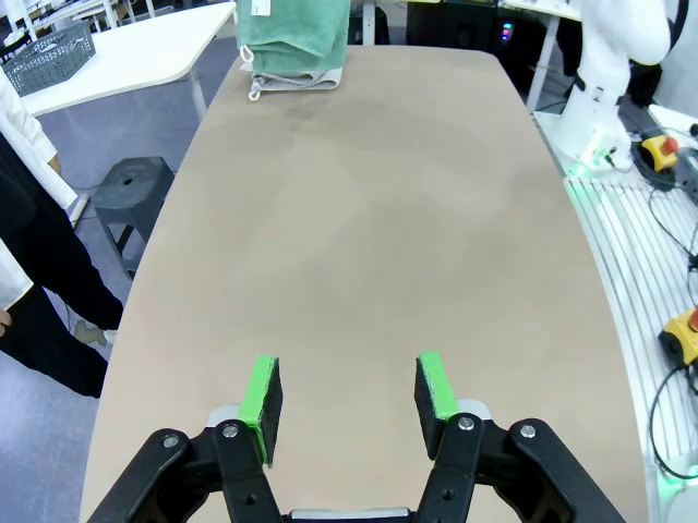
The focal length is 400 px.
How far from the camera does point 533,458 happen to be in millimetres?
85

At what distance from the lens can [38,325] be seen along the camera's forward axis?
691mm

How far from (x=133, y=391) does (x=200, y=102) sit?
1.071 meters

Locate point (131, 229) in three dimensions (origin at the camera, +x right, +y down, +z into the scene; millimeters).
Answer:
(-952, -172, 1553)

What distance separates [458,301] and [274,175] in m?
0.312

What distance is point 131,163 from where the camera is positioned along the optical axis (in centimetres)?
133.0

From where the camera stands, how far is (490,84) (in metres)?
0.707

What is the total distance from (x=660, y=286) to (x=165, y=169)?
151.1 cm

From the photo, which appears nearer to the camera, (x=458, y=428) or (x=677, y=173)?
(x=458, y=428)

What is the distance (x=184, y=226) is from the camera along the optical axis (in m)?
0.505

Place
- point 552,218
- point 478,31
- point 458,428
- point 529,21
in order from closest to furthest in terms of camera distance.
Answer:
1. point 458,428
2. point 552,218
3. point 478,31
4. point 529,21

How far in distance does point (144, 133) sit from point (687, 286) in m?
2.671

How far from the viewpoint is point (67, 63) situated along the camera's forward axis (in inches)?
34.11

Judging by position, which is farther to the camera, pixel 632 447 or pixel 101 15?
pixel 101 15

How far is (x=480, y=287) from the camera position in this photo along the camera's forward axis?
44.0cm

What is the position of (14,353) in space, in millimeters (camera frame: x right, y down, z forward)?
(-764, 195, 657)

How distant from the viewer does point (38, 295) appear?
2.278 ft
